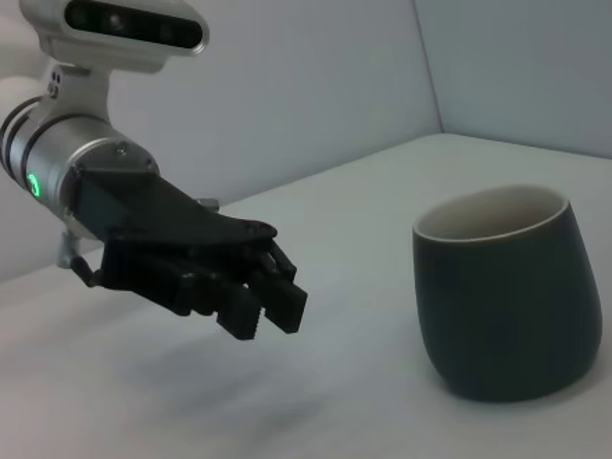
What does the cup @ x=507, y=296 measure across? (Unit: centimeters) 9.3 cm
